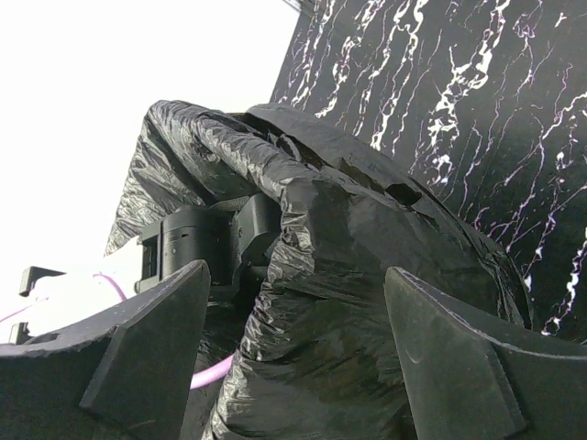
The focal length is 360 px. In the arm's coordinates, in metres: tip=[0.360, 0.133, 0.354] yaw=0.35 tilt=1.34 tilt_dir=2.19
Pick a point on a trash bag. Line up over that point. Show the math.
Trash bag: at (331, 357)
Going straight down, the gripper lands at: (553, 317)
Offset right in the picture ≈ -0.031 m
Offset up in the picture ≈ -0.035 m
Picture right, in the arm's axes = (cos(yaw), sin(yaw)) = (cos(0.35), sin(0.35)) = (0.939, 0.343)
Picture up, in the arm's axes = (-sin(yaw), cos(yaw)) = (-0.343, 0.939)
Move = offset right × picture right + offset up × picture up = -0.031 × (0.939, 0.343) + (-0.035) × (-0.343, 0.939) = (-0.017, -0.043) m
Target = tip + move = (0.360, 0.133) + (-0.017, -0.043) = (0.343, 0.090) m
Distance to move = √((-0.017)² + (-0.043)²) = 0.046 m
Lined up before moving (within 0.02 m)? 0.046 ≥ 0.02, so no
